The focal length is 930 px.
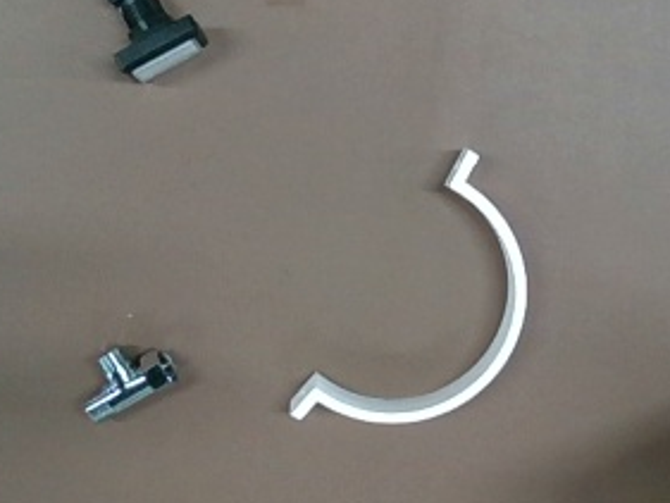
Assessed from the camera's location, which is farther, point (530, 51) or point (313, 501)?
point (313, 501)

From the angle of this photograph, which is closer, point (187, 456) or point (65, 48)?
point (65, 48)

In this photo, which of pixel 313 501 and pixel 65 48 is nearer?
pixel 65 48

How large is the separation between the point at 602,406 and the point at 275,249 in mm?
231

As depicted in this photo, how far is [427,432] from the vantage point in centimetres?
58.7

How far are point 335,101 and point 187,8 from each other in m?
0.103

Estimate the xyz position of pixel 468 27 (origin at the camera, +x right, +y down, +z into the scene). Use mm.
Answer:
(80, -134, 552)

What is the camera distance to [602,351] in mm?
582

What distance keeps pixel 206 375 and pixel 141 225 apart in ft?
0.332

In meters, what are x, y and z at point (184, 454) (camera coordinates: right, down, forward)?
(-0.095, 0.128, 0.585)

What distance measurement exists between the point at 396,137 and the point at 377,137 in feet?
0.038

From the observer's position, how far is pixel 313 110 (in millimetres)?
557

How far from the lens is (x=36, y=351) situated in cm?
57.4

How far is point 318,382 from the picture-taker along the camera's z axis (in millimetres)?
573

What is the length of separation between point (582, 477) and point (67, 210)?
366 millimetres

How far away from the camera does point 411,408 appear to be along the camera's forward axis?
57.1 cm

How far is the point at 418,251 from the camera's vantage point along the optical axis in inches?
22.45

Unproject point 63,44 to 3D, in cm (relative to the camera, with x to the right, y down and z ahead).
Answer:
(-16.0, -12.2, 54.9)

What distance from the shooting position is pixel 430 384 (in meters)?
0.582

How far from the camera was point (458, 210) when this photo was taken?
0.567 metres

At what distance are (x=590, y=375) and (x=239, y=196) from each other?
0.813 ft
